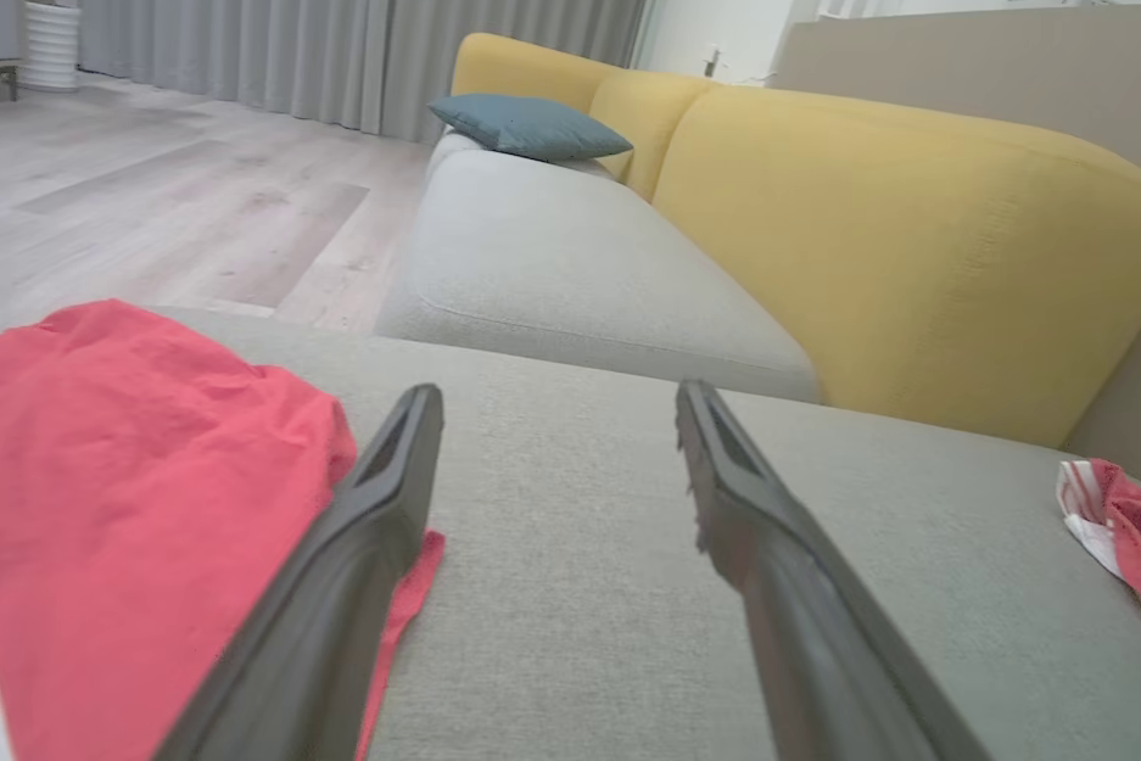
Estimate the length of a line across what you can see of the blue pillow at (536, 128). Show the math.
Physical size ≈ 63.6 cm
Edges: (430, 107), (631, 147)
Size in pixels = √((631 - 430)² + (147 - 107)²) = 205 px
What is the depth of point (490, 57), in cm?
271.0
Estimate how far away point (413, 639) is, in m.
0.238
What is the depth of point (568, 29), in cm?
342.6
